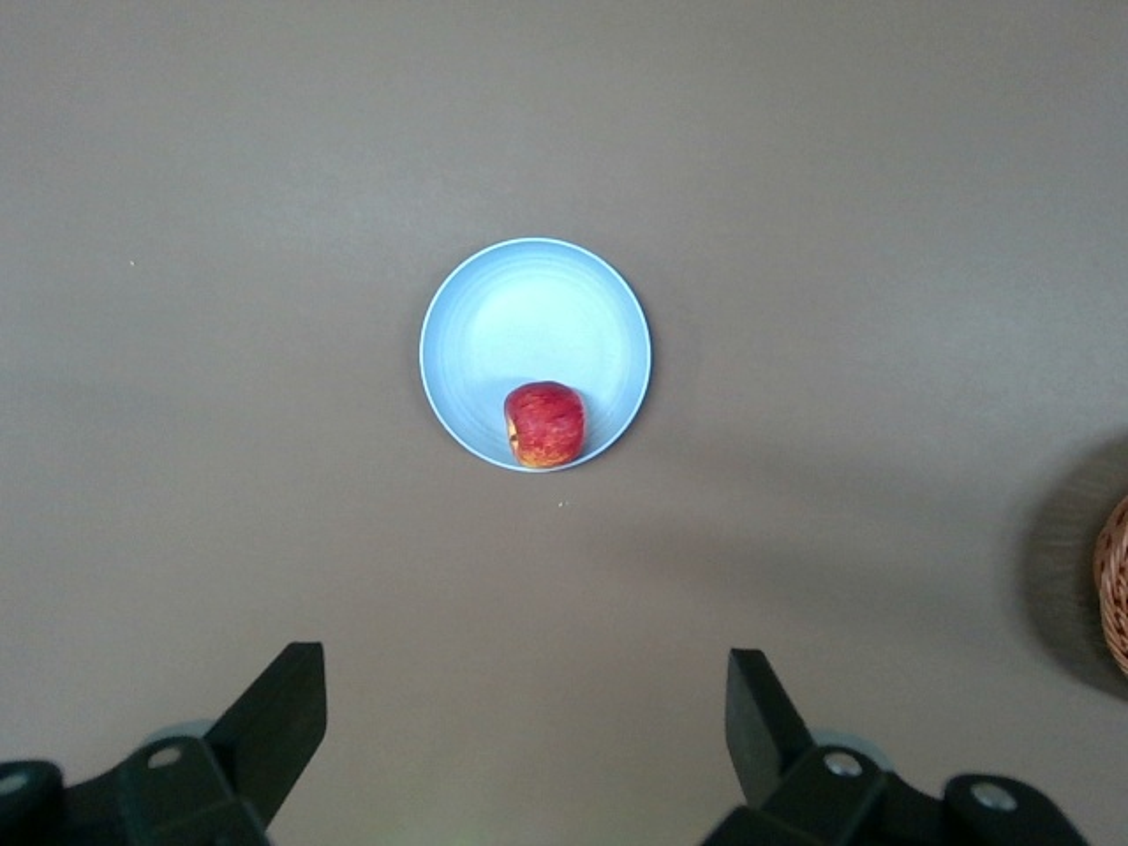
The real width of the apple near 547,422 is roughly 6 cm.
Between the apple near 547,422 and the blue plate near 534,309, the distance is 12 cm.
